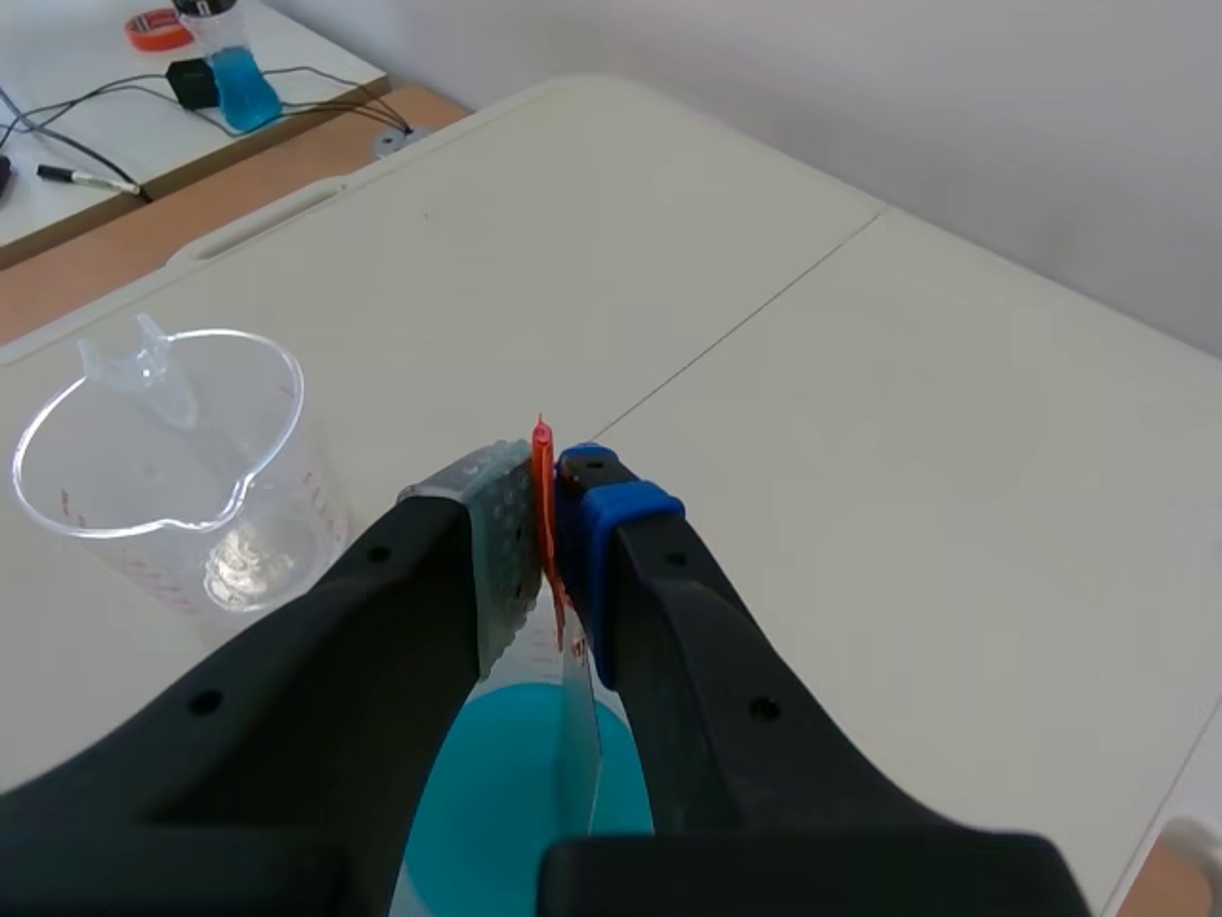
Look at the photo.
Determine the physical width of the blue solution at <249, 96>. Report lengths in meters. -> 0.06
